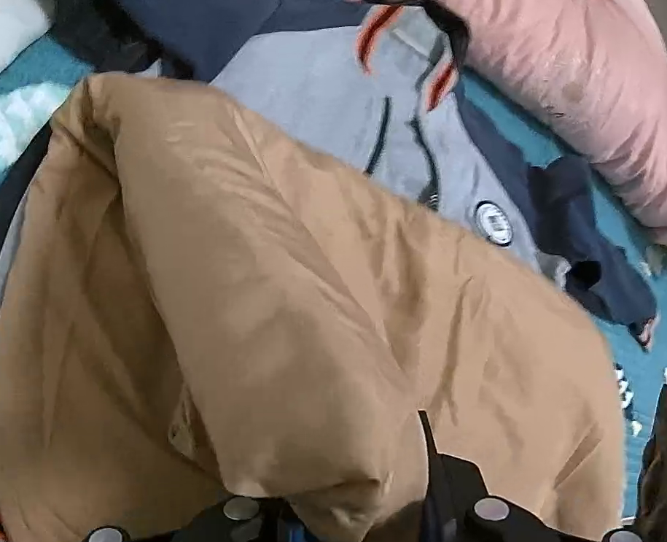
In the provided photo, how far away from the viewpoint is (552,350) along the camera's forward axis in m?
0.306

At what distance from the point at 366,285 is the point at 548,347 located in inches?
6.29

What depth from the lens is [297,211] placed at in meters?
0.234

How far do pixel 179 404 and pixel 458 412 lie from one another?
0.162 metres

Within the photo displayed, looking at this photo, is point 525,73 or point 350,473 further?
point 525,73

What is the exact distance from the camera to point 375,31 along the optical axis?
42.5 cm

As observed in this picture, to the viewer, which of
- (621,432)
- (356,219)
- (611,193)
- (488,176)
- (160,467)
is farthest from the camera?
(611,193)

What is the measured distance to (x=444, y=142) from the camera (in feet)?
1.394

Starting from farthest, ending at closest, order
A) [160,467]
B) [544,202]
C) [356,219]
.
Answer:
[544,202] → [356,219] → [160,467]

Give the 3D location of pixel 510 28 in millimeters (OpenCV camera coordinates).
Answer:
(215, -315, 475)

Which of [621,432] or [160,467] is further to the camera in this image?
[621,432]

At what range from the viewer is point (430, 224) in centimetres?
29.4

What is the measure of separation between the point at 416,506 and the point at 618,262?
2.158 ft

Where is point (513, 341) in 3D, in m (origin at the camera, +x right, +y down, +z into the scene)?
(0.126, 0.048, 0.292)

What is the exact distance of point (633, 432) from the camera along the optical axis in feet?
1.585

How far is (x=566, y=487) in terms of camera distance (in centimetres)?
28.7

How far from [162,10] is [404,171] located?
9.40 inches

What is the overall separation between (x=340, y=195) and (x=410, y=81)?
256mm

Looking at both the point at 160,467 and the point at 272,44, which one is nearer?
the point at 160,467

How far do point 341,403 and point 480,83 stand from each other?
2.004 feet

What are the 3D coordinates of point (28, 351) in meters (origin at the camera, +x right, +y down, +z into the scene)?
(-0.146, 0.034, 0.174)

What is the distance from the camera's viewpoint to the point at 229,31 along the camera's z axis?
1.050 ft

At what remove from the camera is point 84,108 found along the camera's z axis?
0.672 ft
